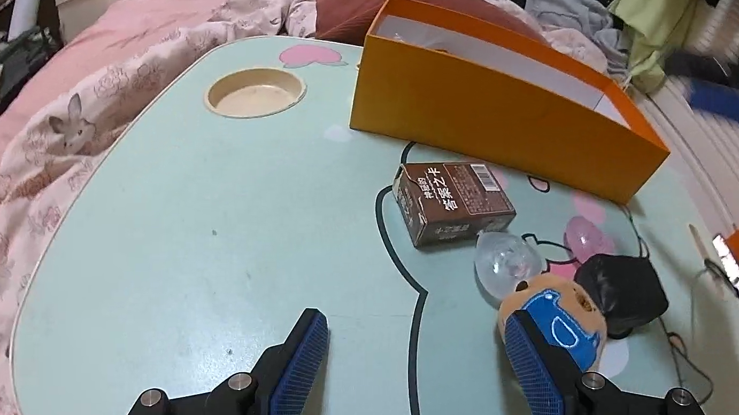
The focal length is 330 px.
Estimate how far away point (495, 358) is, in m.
0.136
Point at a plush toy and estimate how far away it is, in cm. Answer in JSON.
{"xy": [555, 317], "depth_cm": 12.0}
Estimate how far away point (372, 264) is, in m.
0.150
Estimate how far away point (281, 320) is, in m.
0.122
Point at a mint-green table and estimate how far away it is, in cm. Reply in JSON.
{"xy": [202, 248], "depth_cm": 13.0}
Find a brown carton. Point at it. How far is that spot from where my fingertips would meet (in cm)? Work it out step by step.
Where the fingertips would meet: pixel (413, 317), depth ≈ 13.1 cm
Brown carton: pixel (454, 205), depth ≈ 15.8 cm
Forward = object depth - fingertip depth = 15.8 - 13.1 = 2.7 cm
Right of the fingertips ≈ 2.0 cm
Down from the fingertips ≈ -4.7 cm
Distance = √(forward² + right² + down²) = √(2.7² + 2.0² + (-4.7)²) = 5.8 cm
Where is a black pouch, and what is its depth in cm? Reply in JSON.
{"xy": [625, 290], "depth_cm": 14.7}
